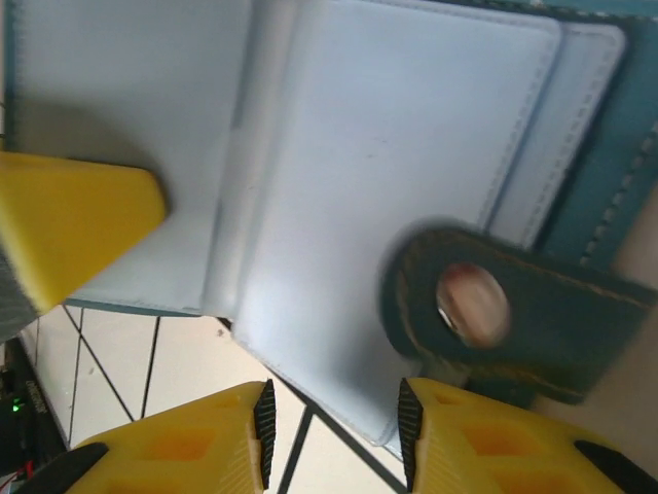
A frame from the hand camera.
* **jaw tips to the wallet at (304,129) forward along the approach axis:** 1.7 inches.
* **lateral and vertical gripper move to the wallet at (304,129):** 0.3 inches to the left, then 2.1 inches up.
